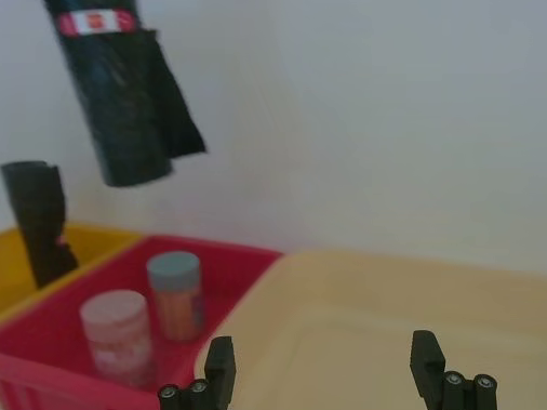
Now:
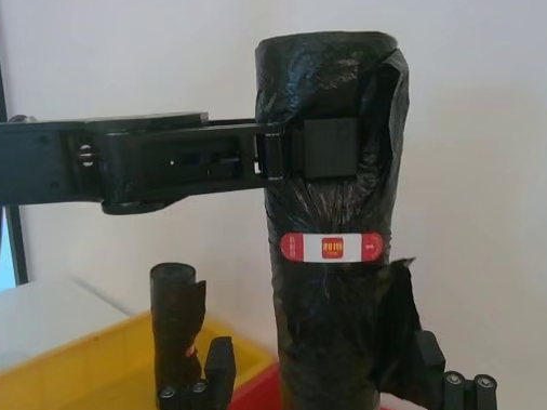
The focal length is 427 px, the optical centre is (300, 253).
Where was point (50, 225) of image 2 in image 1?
out of view
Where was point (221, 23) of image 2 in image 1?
out of view
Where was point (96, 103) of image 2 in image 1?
out of view
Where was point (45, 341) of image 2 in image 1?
out of view
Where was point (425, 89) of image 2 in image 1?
out of view
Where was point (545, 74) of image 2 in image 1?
out of view
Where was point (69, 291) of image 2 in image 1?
out of view
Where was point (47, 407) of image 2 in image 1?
out of view
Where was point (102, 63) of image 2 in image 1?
out of view
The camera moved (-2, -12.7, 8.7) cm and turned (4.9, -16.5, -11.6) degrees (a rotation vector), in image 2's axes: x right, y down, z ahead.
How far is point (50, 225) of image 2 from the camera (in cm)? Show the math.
In image 1: out of view, so can't triangulate
Depth ≈ 72.0 cm
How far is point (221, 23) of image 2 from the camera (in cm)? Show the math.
In image 1: out of view, so can't triangulate
Depth ≈ 39.1 cm
